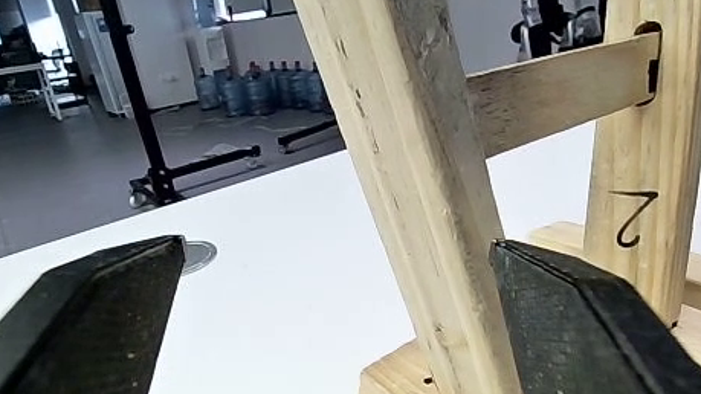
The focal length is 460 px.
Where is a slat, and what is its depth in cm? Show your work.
Position in the image: (529, 101)
Endpoints: (562, 53), (580, 125)
Size in pixels = sqrt((580 - 562)**2 + (125 - 53)**2) = 74 px
True size ~ 2.5 cm
Distance = focal length * true size / size in pixels = 460 * 2.5 / 74 = 15.5 cm
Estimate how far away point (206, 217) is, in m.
0.432
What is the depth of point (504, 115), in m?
0.139
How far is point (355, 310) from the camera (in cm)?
27.7
